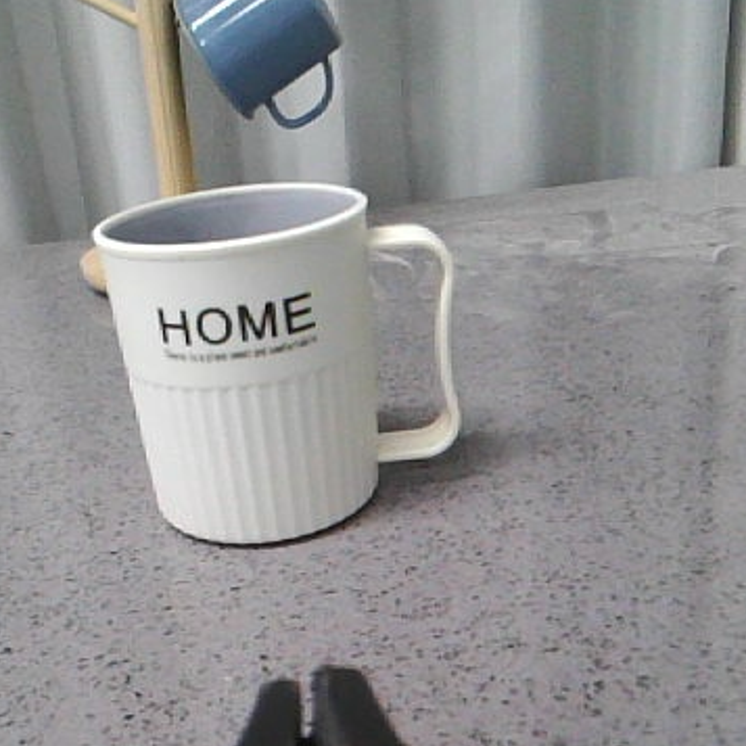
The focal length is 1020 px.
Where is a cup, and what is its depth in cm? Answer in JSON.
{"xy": [260, 360], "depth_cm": 28.3}
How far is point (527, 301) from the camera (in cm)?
50.2
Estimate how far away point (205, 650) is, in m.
0.27
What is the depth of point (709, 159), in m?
0.72
